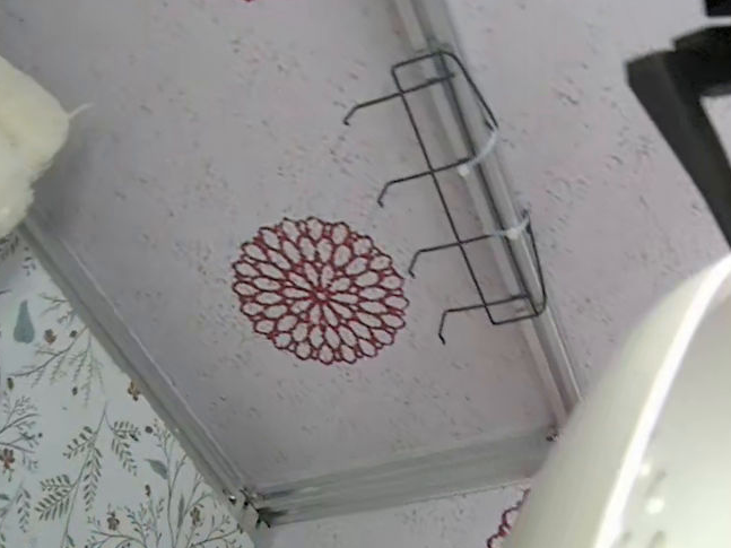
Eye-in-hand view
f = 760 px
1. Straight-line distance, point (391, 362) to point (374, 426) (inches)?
4 inches
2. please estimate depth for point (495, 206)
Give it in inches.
24 inches
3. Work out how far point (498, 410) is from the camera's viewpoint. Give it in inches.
31 inches
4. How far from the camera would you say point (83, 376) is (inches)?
27 inches
